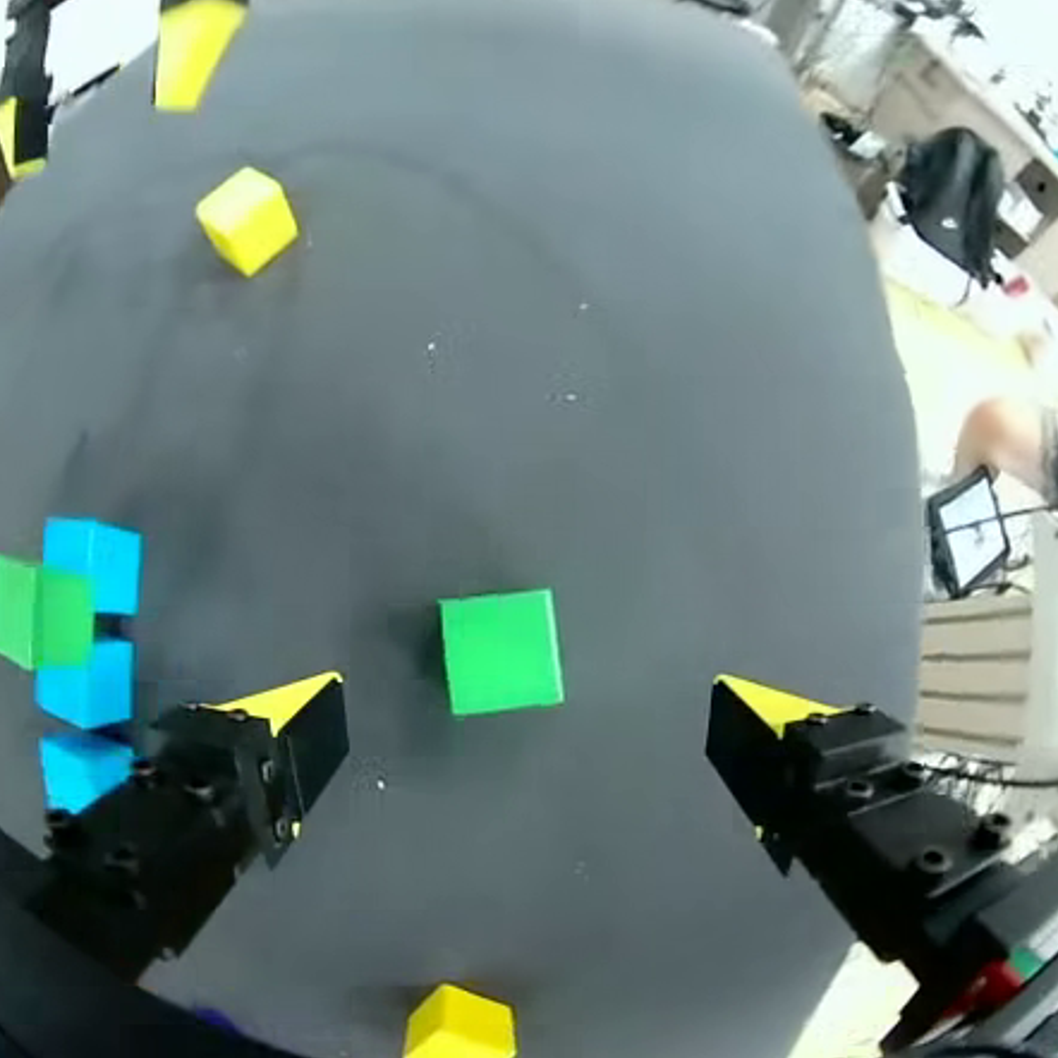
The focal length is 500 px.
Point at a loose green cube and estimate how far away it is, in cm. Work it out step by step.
Pixel: (503, 649)
Opposite edges: (444, 659), (558, 647)
Size in the image = sqrt((558 - 444)**2 + (659 - 647)**2) = 115 px
True size ~ 3.0 cm
Distance = focal length * true size / size in the image = 500 * 3.0 / 115 = 13.0 cm
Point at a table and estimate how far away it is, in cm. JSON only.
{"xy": [695, 345], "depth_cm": 18.8}
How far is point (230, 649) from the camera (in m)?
0.14
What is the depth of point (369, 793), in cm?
13.8
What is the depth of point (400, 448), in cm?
16.7
